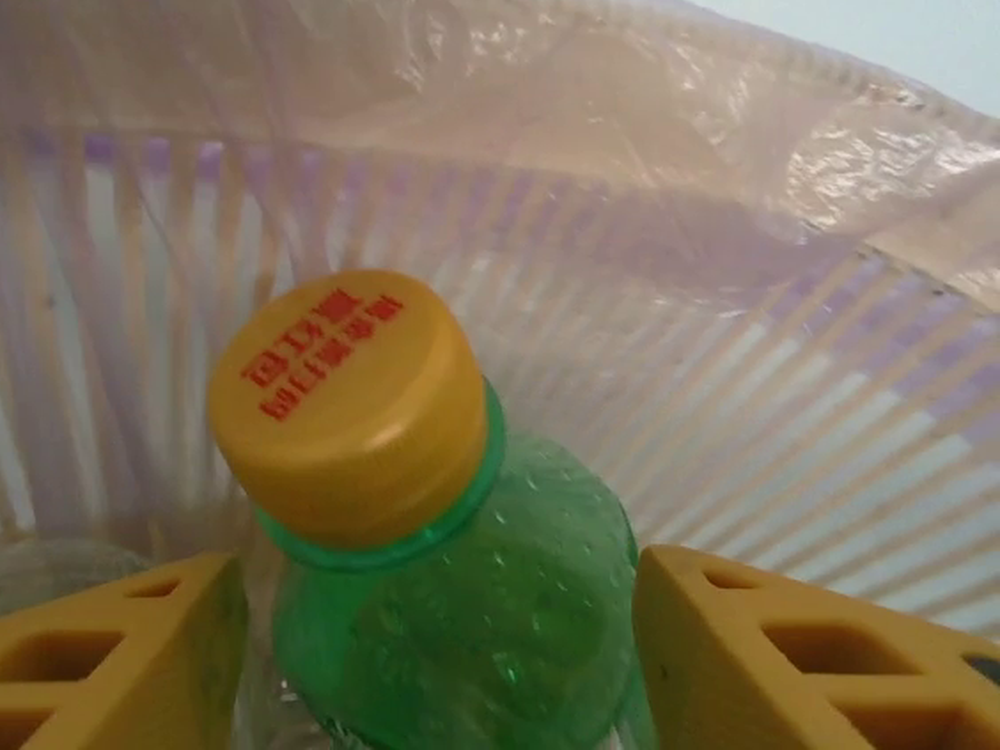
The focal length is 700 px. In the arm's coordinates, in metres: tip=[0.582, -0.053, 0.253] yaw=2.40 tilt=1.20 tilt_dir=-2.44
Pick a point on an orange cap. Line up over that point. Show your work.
Orange cap: pixel (348, 405)
Spot straight below the gripper: (439, 584)
Offset right in the picture ~ -0.019 m
Offset up in the picture ~ 0.004 m
Picture right, in the arm's axes = (cos(yaw), sin(yaw)) = (cos(2.40), sin(2.40)) = (-0.737, 0.675)
Picture up, in the arm's axes = (-sin(yaw), cos(yaw)) = (-0.675, -0.737)
Move = offset right * picture right + offset up * picture up = -0.019 * (-0.737, 0.675) + 0.004 * (-0.675, -0.737) = (0.011, -0.016) m
Goal = tip + move = (0.582, -0.053) + (0.011, -0.016) = (0.593, -0.069) m
Distance to move = sqrt(0.011**2 + (-0.016)**2) = 0.019 m
Lined up already (within 0.02 m)? 0.019 < 0.02, so yes
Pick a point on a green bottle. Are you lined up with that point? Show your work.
Green bottle: pixel (468, 633)
Spot straight below the gripper: (439, 584)
Offset right in the picture ~ 0.002 m
Offset up in the picture ~ -0.009 m
Picture right, in the arm's axes = (cos(yaw), sin(yaw)) = (cos(2.40), sin(2.40)) = (-0.737, 0.675)
Picture up, in the arm's axes = (-sin(yaw), cos(yaw)) = (-0.675, -0.737)
Move = offset right * picture right + offset up * picture up = 0.002 * (-0.737, 0.675) + (-0.009) * (-0.675, -0.737) = (0.005, 0.008) m
Goal = tip + move = (0.582, -0.053) + (0.005, 0.008) = (0.587, -0.045) m
Distance to move = sqrt(0.005**2 + 0.008**2) = 0.009 m
Lined up (within 0.02 m)? 0.009 < 0.02, so yes
